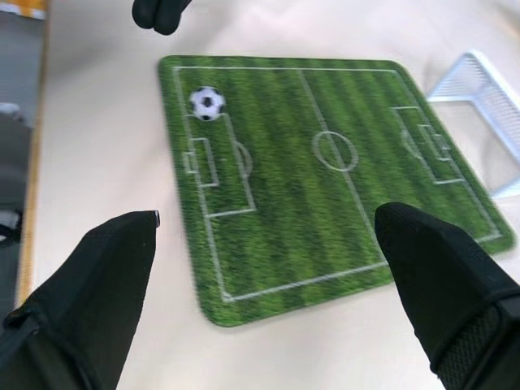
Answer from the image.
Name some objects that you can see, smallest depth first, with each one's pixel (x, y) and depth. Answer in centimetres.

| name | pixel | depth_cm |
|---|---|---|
| small soccer ball | [208, 103] | 21.7 |
| green soccer field mat | [283, 167] | 22.3 |
| white toy soccer goal | [499, 101] | 29.5 |

